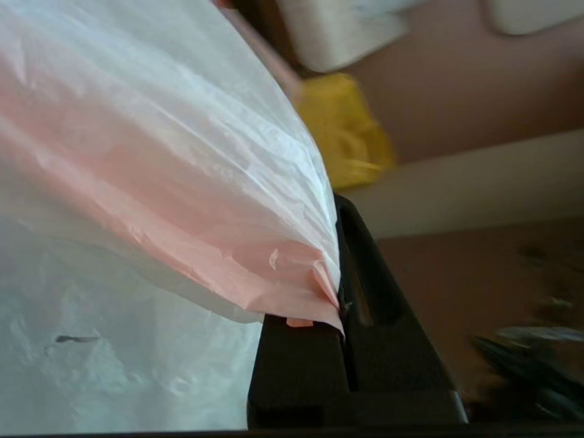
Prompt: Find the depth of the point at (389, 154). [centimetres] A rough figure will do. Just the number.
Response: 89

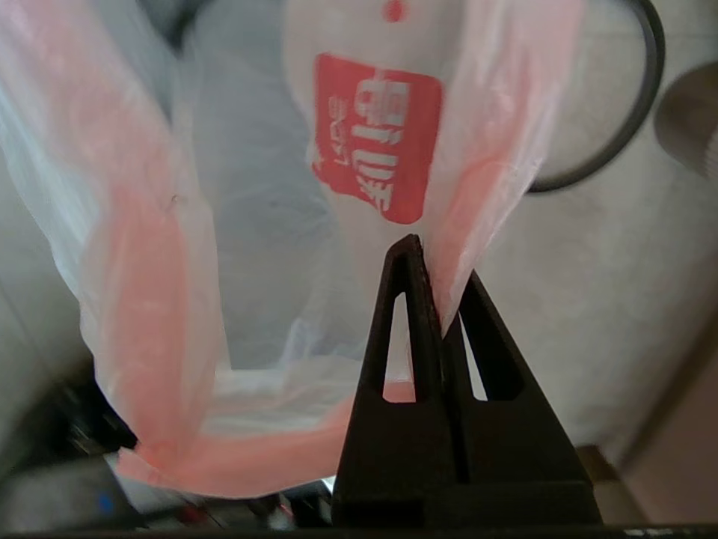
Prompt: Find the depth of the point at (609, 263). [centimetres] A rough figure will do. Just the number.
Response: 77

